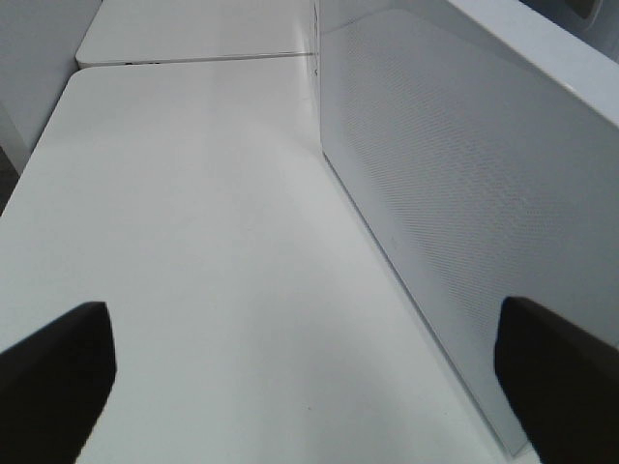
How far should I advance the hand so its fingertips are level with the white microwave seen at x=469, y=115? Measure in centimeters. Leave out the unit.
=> 16.1
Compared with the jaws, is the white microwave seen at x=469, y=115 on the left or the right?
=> right
